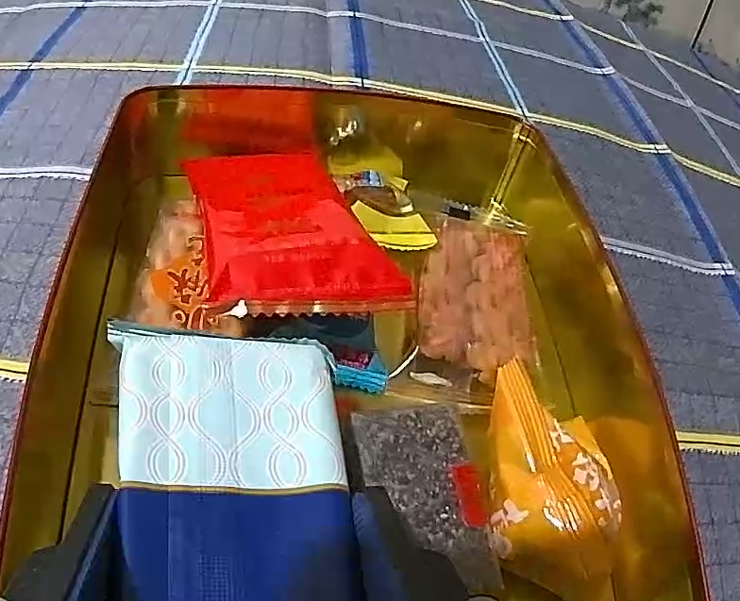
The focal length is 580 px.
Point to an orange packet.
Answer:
(555,494)

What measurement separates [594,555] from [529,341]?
76 mm

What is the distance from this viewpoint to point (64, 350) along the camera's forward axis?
146 millimetres

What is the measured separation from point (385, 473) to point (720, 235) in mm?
293

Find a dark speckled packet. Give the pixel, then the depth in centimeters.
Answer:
(413,466), 15.5 centimeters

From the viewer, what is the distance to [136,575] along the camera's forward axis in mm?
91

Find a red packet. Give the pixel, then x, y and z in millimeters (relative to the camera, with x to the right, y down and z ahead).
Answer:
(291, 240), at (-23, -18, 174)

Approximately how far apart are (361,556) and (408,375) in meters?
0.096

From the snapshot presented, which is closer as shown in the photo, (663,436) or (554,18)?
(663,436)

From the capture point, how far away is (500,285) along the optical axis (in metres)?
0.214

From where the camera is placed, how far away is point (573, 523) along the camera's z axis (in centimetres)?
14.6

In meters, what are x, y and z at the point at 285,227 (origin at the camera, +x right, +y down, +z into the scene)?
(-0.026, -0.023, 0.180)

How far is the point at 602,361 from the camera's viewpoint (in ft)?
0.629

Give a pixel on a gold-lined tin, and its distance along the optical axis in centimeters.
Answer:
(649, 513), 15.3 centimeters

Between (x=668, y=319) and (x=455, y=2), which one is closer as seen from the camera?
(x=668, y=319)

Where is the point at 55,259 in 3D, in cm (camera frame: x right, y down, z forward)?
(-12.5, -1.8, 20.9)

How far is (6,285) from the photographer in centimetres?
19.6

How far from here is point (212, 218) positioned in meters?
0.180

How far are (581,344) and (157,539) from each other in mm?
163

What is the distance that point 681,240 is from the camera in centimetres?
30.5

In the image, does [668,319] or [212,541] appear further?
[668,319]
